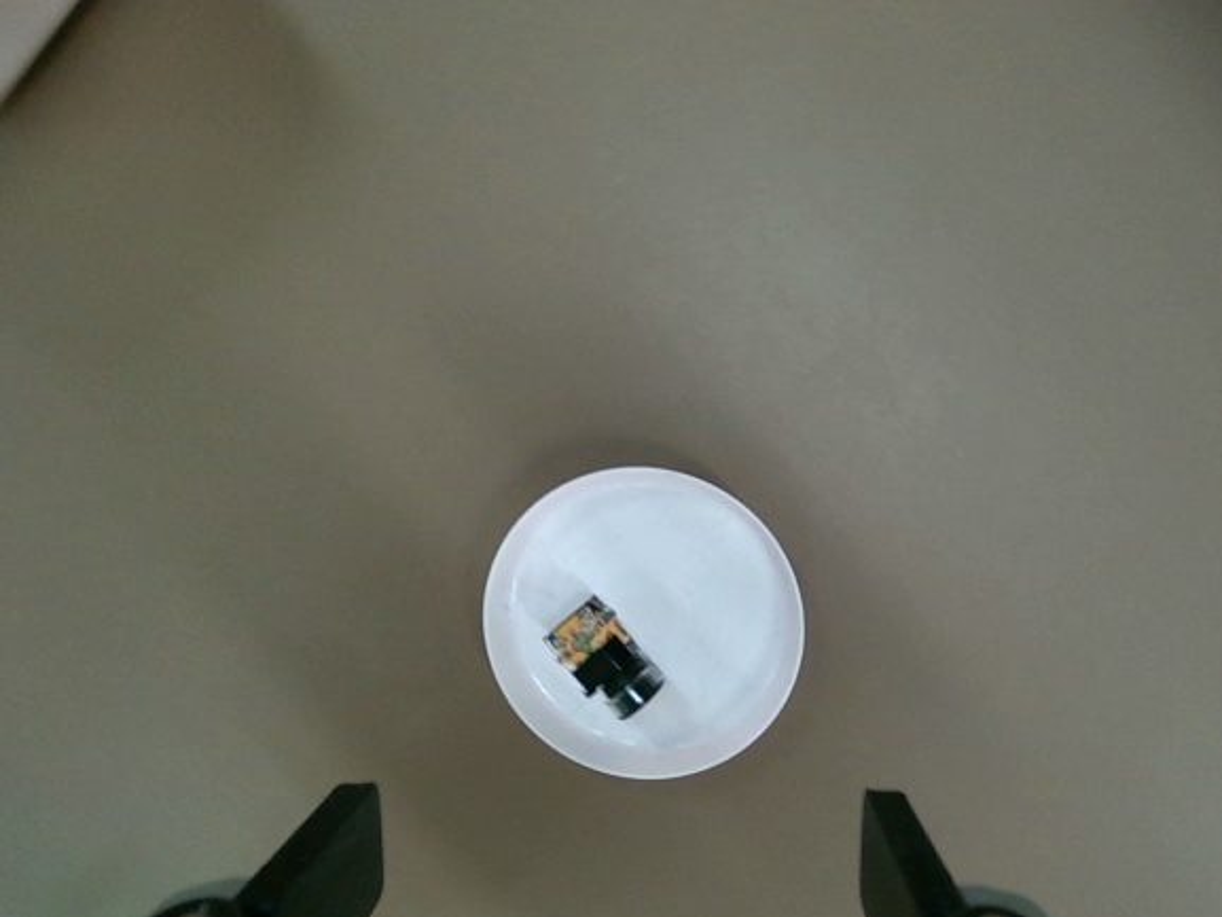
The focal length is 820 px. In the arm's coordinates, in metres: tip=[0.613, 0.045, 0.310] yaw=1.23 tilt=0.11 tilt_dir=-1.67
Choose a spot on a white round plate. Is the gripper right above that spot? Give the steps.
White round plate: at (674, 555)
Spot straight below the gripper: (718, 538)
Error right in the image ≈ -0.026 m
Error up in the image ≈ -0.010 m
Image right, in the arm's axes = (cos(yaw), sin(yaw)) = (cos(1.23), sin(1.23)) = (0.334, 0.942)
Image up, in the arm's axes = (-sin(yaw), cos(yaw)) = (-0.942, 0.334)
Move = error right × image right + error up × image up = -0.026 × (0.334, 0.942) + (-0.010) × (-0.942, 0.334) = (0.001, -0.028) m
New position = tip + move = (0.613, 0.045) + (0.001, -0.028) = (0.614, 0.017) m
Length of the move = √(0.001² + (-0.028)²) = 0.028 m
Lined up (within 0.02 m)? 0.028 ≥ 0.02, so no
